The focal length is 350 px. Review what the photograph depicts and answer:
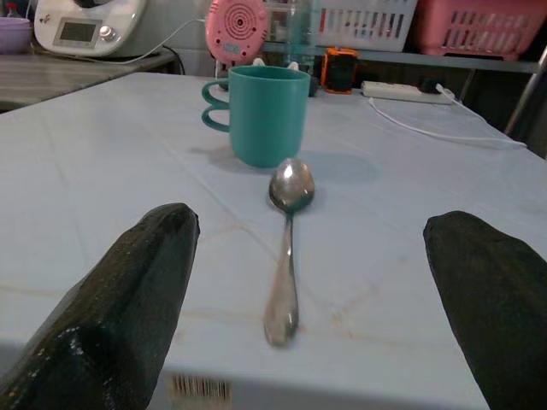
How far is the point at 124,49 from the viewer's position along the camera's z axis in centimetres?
88.8

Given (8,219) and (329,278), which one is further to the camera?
(8,219)

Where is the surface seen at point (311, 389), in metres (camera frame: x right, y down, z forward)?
(0.018, 0.089, 0.162)

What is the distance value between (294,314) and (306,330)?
12mm

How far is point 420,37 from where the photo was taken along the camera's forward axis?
2.428ft

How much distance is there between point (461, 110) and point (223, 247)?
62.2 centimetres

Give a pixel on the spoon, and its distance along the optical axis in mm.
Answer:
[286, 248], 251 mm

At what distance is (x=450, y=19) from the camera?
0.700m

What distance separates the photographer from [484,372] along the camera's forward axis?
7.3 centimetres

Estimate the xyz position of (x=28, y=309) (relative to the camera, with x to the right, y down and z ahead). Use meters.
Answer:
(-0.135, 0.060, 0.189)

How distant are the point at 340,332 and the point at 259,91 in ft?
0.695

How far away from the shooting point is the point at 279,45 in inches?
30.03

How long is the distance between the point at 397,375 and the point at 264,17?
736 millimetres

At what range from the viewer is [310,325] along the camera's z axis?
0.626 ft

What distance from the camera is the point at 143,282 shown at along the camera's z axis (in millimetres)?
65

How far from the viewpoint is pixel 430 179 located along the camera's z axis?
0.378 meters

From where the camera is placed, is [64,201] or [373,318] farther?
[64,201]

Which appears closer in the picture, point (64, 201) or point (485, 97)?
point (64, 201)
